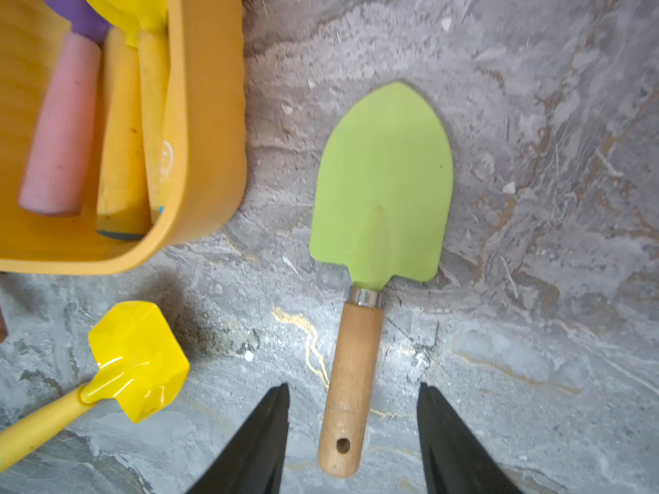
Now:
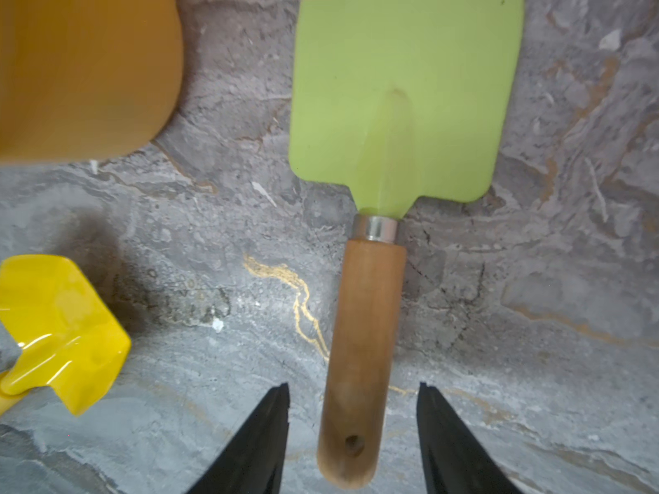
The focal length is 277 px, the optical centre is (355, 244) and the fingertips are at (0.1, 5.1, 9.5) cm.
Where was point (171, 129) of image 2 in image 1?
[232, 219]
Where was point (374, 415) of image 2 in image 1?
[359, 425]
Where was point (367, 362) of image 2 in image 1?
[355, 387]
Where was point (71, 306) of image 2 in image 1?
[146, 337]
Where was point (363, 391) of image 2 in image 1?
[351, 407]
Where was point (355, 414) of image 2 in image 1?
[345, 423]
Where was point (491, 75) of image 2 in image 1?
[436, 206]
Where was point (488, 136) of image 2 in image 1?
[435, 238]
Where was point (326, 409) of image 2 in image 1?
[326, 420]
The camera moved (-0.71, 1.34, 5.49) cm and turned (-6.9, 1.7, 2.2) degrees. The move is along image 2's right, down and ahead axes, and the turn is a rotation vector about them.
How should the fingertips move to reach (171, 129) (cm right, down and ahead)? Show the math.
Same point in image 1: (232, 219)
Lens distortion: small
Without the rotation = (232, 219) rotated by (6.9, -1.7, -2.2) degrees = (218, 189)
Disparity in y = 189 - 129 = 60 px
Pixels from centre = 189 - 244 = -55 px
Depth = (focal length * move down - pixels from centre * move ahead) / disparity = (277 * 1.34 - (-55) * 5.49) / 60 = (371.18 - (-301.95)) / 60 = 673.13 / 60 = 11.2 cm
Right of the camera: about -7.4 cm
Down from the camera: about -4.3 cm
Offset = (right, down, depth) - fingertips = (-7.4, -4.3, 11.2) - (0.1, 5.1, 9.5) = (-7.5, -9.4, 1.7) cm
Would the fingertips close on that exact spot? no
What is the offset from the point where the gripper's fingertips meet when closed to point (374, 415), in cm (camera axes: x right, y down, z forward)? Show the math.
Same point in image 1: (359, 425)
Lens distortion: small, but non-square pixels can throw off triangulation
Depth by eye: about 9.8 cm
Right of the camera: about 0.7 cm
Down from the camera: about 5.6 cm
Offset = (right, down, depth) - fingertips = (0.7, 5.6, 9.8) - (0.1, 5.1, 9.5) = (0.6, 0.5, 0.3) cm
Would the fingertips close on that exact spot? yes
